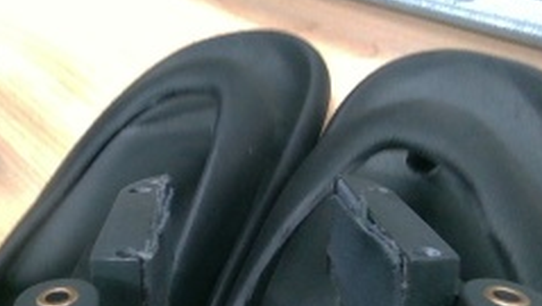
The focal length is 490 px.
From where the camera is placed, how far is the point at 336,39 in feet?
0.90

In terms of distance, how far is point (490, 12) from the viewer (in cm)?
25.2

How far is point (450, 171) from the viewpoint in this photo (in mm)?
168

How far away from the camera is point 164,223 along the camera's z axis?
0.08 m

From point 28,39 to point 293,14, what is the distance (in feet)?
0.65

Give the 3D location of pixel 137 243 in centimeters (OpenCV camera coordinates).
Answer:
(-2.1, 1.4, 7.4)

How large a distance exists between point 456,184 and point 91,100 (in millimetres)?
210

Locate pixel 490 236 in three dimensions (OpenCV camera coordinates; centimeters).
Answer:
(6.2, 2.4, 14.7)

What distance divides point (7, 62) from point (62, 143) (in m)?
0.11

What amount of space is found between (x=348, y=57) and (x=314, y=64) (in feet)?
0.12

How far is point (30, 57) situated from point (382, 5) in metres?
0.23

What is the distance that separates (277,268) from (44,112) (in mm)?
194

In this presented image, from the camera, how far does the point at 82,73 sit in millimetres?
306

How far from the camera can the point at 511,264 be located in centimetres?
14.1

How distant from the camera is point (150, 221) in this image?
8.1 centimetres

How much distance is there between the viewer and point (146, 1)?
0.34 metres

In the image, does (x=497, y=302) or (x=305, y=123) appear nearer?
(x=497, y=302)

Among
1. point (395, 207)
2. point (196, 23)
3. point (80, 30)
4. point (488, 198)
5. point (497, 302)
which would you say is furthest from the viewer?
point (80, 30)

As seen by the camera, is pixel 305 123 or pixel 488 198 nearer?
pixel 488 198

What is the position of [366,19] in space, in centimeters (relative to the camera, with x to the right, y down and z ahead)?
(5.0, -7.1, 27.9)

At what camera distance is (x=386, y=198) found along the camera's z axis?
9.4cm

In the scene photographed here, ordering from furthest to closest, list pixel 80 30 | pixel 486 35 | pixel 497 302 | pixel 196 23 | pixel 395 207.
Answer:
pixel 80 30 > pixel 196 23 > pixel 486 35 > pixel 395 207 > pixel 497 302

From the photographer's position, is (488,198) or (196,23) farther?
(196,23)
